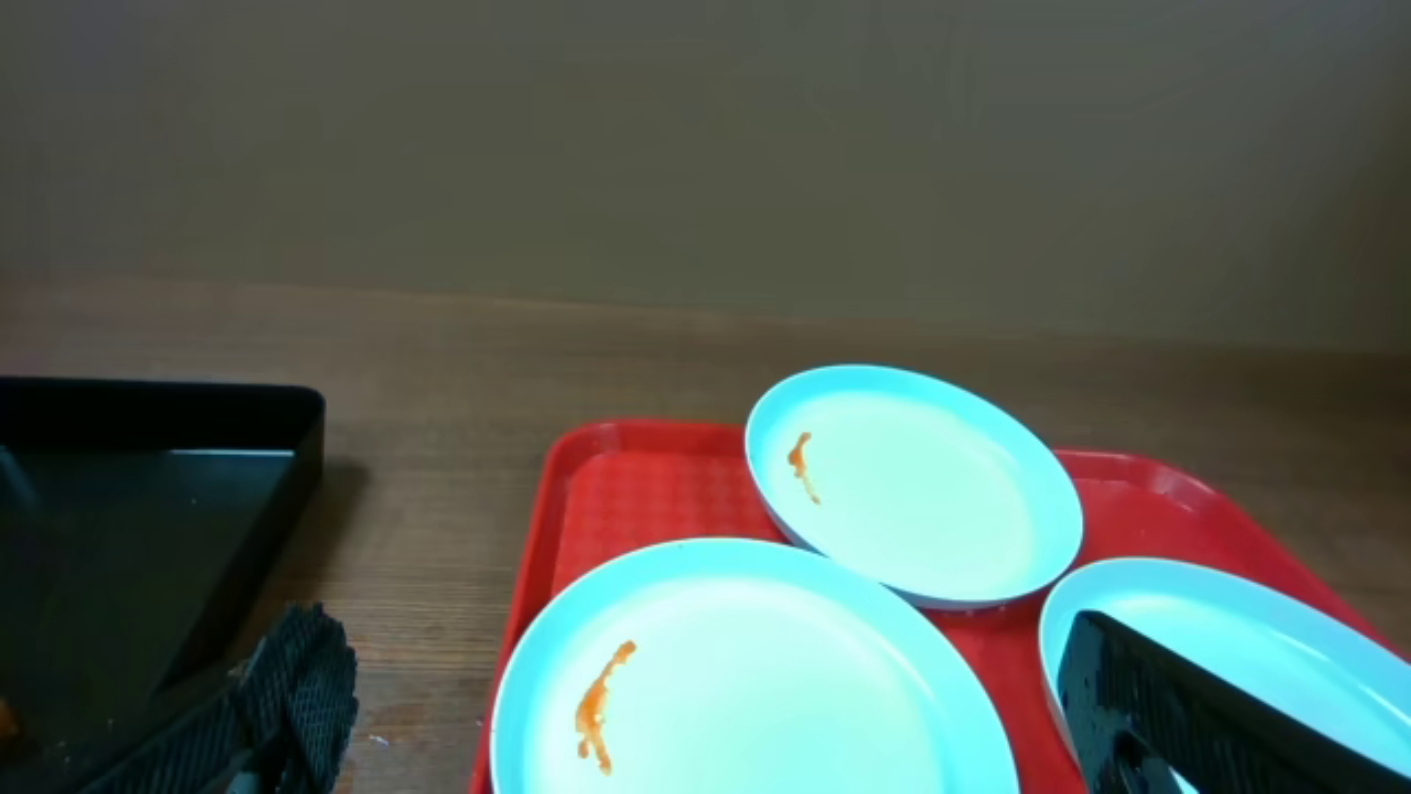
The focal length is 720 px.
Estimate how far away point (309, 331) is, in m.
0.514
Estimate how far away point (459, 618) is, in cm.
31.0
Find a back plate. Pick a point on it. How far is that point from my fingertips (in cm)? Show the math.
Where the fingertips would meet: at (700, 653), depth ≈ 9.5 cm
Back plate: at (916, 479), depth ≈ 42.3 cm
Forward = object depth - fingertip depth = 42.3 - 9.5 = 32.8 cm
Right of the fingertips ≈ 12.4 cm
Down from the fingertips ≈ 1.4 cm
Distance = √(forward² + right² + down²) = √(32.8² + 12.4² + 1.4²) = 35.1 cm
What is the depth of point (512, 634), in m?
0.286
